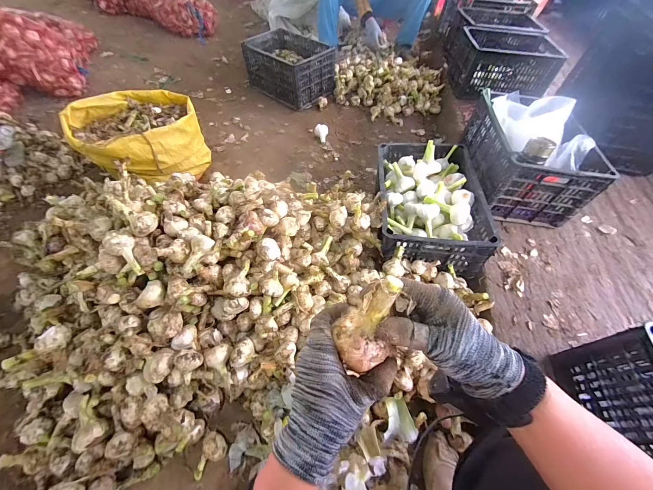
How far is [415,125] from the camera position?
140.3 centimetres

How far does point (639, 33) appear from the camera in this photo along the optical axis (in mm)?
1009

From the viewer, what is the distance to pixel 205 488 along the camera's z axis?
0.591 meters

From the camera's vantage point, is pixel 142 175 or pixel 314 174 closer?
pixel 142 175

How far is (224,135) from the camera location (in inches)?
50.42

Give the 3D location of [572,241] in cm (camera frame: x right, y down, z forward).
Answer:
(79.5, -1.1, 89.1)

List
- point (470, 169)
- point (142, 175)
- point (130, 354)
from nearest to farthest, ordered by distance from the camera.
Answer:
point (130, 354), point (470, 169), point (142, 175)

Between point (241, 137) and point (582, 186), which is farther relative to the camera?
point (241, 137)

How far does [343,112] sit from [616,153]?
116.5cm

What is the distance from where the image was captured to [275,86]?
143.3 cm

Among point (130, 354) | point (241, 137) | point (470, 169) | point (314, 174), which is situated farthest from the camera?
point (241, 137)

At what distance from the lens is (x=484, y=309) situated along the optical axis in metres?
0.742

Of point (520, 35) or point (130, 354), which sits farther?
point (520, 35)

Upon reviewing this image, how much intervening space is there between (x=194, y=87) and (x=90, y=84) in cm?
50.1

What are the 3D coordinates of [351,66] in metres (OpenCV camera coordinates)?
(0.139, -0.989, 1.527)

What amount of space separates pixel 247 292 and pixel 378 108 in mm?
1233

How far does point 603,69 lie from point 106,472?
211.5 cm

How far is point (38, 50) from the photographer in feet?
4.092

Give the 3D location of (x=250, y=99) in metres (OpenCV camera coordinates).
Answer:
(-0.416, -0.796, 1.510)

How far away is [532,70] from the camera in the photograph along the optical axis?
127.9 cm

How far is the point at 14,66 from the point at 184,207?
1.349 m

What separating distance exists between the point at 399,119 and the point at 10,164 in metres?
1.569

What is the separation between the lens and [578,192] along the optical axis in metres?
0.810
